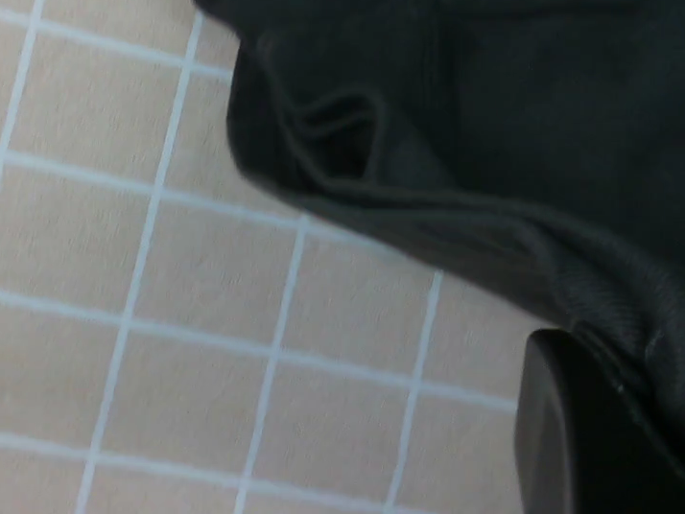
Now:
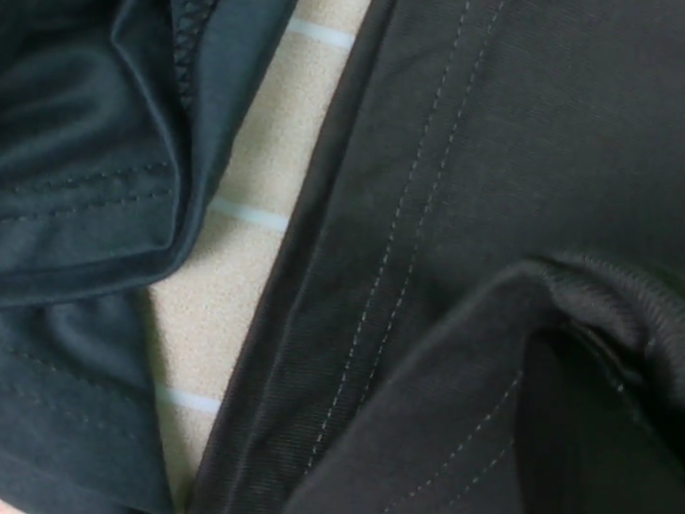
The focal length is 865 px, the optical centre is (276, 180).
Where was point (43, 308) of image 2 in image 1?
out of view
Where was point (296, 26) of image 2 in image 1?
out of view
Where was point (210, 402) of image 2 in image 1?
out of view
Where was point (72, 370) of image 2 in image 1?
out of view
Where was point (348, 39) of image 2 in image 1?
out of view
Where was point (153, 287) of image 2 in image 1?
out of view
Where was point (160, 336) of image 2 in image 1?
out of view
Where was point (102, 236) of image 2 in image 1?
out of view
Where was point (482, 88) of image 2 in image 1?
out of view
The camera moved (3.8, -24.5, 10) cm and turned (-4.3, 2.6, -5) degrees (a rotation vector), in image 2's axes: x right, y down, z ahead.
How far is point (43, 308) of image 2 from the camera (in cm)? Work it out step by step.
In image 1: out of view, so can't triangulate
Estimated depth ≈ 15.5 cm
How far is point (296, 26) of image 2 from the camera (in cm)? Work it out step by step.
In image 1: out of view, so can't triangulate
Estimated depth ≈ 16.8 cm
